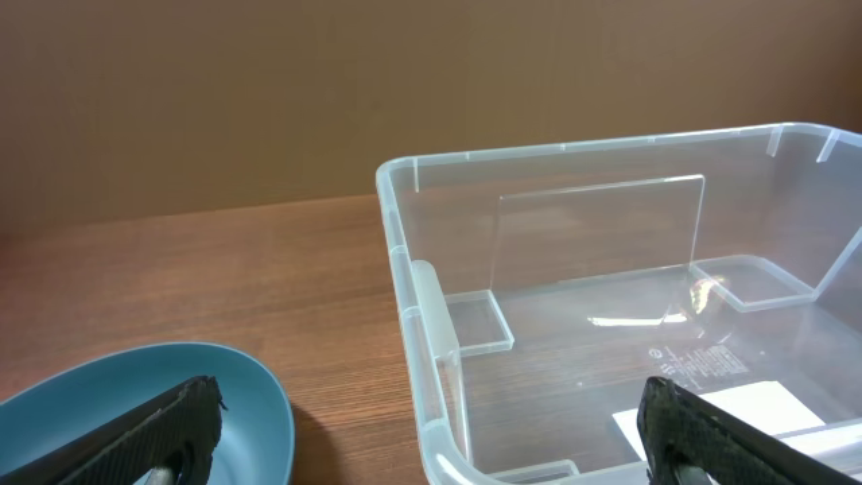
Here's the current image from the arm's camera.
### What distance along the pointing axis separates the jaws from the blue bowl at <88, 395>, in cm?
13.8 cm

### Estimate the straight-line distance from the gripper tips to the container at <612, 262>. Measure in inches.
14.2 in

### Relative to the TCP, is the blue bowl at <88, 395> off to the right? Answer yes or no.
No

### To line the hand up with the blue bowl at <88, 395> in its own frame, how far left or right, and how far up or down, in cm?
22.4 cm left and 14.1 cm down

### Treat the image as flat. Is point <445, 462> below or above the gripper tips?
Below

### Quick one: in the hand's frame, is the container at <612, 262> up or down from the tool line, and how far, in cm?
12.5 cm down

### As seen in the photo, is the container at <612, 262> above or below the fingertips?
Above

